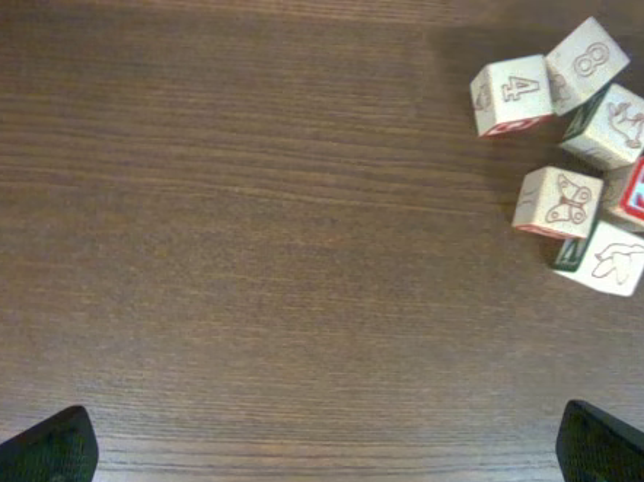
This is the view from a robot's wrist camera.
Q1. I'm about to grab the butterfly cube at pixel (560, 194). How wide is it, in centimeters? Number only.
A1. 3.7

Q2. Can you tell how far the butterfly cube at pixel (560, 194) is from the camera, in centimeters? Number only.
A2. 23.7

